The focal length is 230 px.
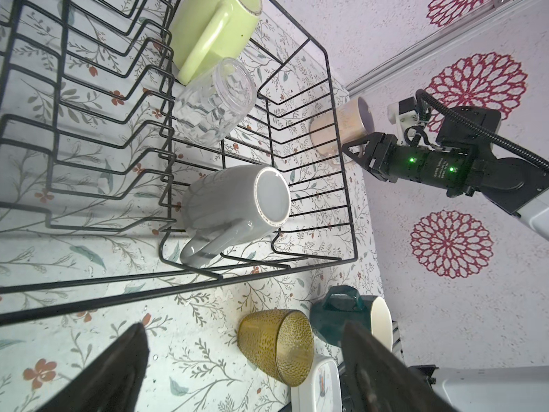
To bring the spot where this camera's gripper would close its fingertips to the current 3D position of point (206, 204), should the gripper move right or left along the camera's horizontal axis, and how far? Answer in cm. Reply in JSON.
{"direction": "left", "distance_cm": 6.3}

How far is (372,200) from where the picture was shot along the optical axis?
81.9cm

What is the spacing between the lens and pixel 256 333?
0.27 metres

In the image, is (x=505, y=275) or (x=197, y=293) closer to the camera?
(x=197, y=293)

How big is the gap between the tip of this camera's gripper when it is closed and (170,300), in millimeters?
187

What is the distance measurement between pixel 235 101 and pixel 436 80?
73.5 centimetres

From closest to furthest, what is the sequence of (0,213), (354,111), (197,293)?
(0,213)
(197,293)
(354,111)

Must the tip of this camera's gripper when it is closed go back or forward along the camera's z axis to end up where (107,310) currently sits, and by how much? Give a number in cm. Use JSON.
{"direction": "forward", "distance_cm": 10.2}

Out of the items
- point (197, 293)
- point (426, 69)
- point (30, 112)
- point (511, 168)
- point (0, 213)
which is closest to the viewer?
point (0, 213)

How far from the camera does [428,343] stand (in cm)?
70.9

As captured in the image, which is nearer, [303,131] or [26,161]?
[26,161]

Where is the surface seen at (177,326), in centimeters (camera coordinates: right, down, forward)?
(-10.7, 12.3, 24.3)

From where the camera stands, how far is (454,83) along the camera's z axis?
68.9 centimetres

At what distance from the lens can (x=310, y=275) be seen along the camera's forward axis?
1.433 feet

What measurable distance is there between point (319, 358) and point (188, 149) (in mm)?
347

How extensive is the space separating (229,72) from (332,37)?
565 mm

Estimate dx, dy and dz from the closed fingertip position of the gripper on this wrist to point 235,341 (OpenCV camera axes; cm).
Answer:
(-4.2, 11.5, 20.2)

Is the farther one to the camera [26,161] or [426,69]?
[426,69]

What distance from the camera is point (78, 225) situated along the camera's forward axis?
192mm

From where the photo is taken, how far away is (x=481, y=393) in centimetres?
37.6

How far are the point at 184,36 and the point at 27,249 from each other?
24.3cm

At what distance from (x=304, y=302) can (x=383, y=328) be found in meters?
0.12

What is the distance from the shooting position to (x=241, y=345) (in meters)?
0.29

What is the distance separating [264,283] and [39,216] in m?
0.27

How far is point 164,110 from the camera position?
274 mm

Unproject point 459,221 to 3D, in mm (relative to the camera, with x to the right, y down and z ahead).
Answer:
(492, 40, 673)

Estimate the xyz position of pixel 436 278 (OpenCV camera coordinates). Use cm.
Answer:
(45.2, 19.1, 70.0)
